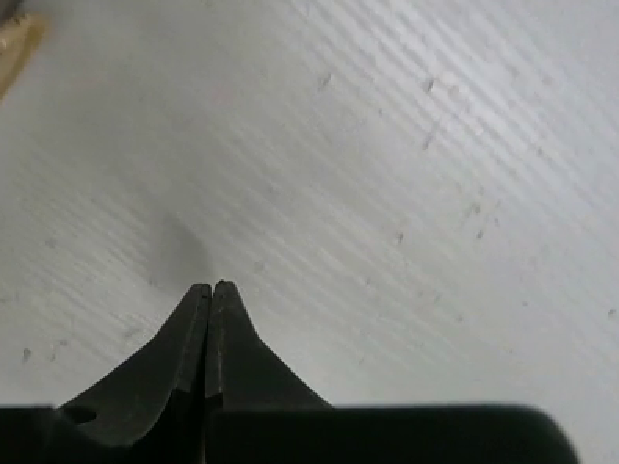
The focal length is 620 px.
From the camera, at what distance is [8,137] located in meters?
0.14

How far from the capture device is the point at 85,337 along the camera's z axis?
0.17 meters

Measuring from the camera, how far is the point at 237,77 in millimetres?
147

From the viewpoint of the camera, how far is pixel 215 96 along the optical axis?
0.486 ft

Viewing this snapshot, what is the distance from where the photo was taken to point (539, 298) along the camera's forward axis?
17.7 cm

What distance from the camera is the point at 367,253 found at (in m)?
0.17

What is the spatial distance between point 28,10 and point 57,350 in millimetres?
90

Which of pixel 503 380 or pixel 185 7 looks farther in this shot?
pixel 503 380

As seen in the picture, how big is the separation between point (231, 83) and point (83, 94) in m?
0.04

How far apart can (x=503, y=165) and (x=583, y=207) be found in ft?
0.08

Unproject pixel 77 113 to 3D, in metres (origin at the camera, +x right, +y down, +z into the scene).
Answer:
(-0.057, -0.029, 0.145)

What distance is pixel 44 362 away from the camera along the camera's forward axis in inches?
6.58

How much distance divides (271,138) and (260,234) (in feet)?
0.08

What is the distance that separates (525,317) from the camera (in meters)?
0.18

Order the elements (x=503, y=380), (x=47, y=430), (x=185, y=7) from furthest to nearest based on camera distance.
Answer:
(x=503, y=380), (x=185, y=7), (x=47, y=430)

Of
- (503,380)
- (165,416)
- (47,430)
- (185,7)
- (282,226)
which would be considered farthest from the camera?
(503,380)

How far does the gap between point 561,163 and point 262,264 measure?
0.08 m

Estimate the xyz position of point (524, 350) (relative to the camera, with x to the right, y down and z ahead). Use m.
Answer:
(0.060, 0.033, 0.182)

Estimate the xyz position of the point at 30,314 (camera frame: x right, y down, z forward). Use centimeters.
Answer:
(-7.6, 2.3, 16.2)

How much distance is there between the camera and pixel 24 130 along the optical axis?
0.14 meters

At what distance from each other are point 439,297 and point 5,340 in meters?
0.12

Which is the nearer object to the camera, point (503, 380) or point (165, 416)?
point (165, 416)

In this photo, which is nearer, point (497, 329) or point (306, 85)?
point (306, 85)
